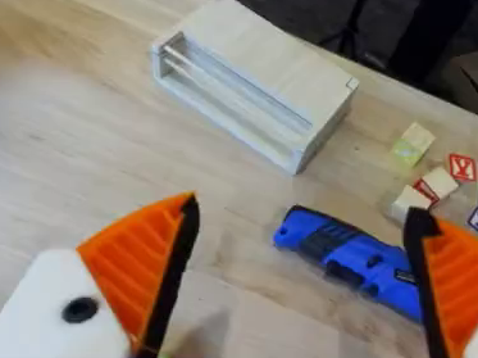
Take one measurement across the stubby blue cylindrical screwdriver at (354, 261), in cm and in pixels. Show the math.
Actual size ≈ 5.0 cm
Opposite edges: (344, 283), (369, 235)
Size in pixels = √((369 − 344)² + (283 − 235)²) = 54 px
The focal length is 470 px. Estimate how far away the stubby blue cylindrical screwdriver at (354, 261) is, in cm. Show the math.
Distance from the camera = focal length × actual size / size in pixels = 470 × 5.0 / 54 = 43.5 cm
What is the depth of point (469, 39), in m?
2.04
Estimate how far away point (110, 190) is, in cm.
43.1
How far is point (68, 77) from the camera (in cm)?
48.0
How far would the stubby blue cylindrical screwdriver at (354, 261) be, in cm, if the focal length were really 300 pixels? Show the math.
Distance from the camera = focal length × actual size / size in pixels = 300 × 5.0 / 54 = 27.8 cm
